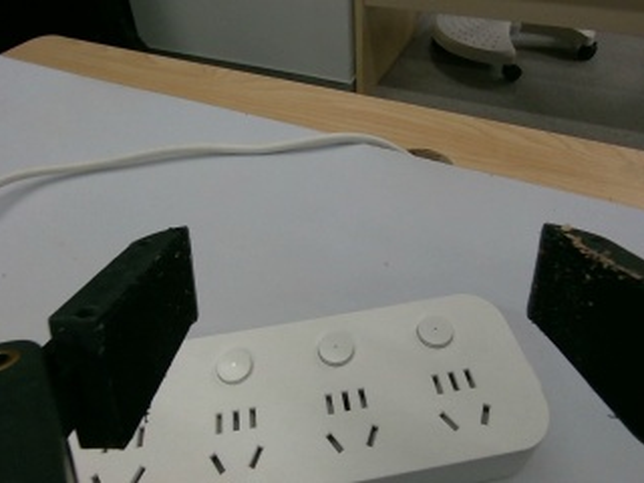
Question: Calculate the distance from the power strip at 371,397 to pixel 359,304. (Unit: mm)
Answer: roughly 73 millimeters

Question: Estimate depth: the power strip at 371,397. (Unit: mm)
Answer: roughly 166 millimeters

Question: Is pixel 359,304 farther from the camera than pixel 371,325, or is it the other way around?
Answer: pixel 359,304

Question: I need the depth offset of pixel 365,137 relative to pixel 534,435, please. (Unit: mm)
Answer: roughly 180 millimeters

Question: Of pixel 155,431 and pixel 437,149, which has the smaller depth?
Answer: pixel 155,431

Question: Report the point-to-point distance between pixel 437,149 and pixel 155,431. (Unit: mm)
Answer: roughly 290 millimeters

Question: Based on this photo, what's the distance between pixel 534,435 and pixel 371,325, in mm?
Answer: roughly 72 millimeters

